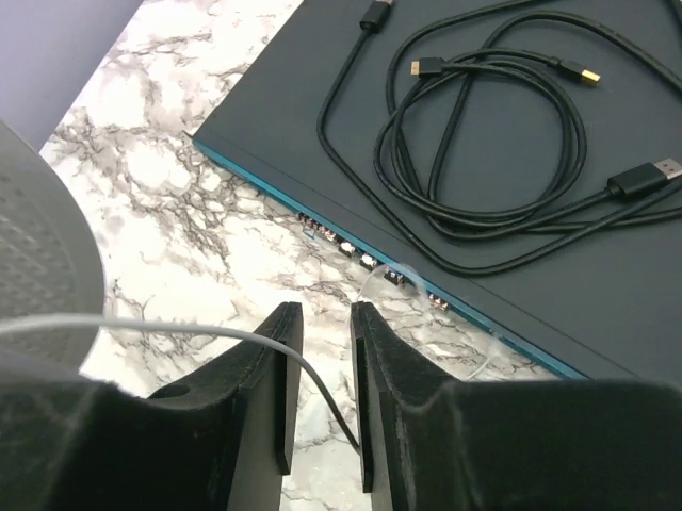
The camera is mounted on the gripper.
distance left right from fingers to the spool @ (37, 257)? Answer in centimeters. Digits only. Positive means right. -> -7.1
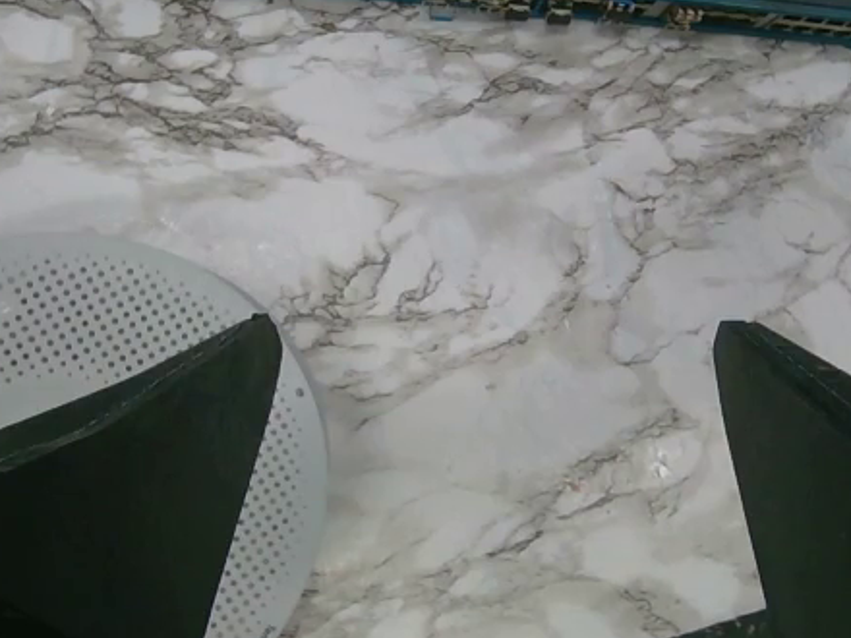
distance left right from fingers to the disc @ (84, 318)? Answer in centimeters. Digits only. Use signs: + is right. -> -20.1
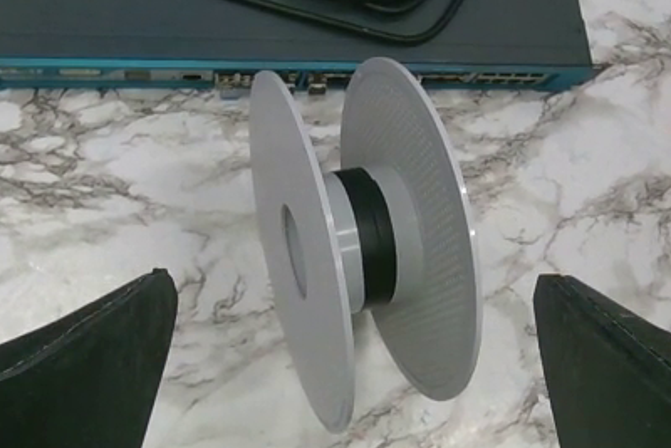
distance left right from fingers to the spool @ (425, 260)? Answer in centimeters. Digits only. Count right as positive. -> 2.6
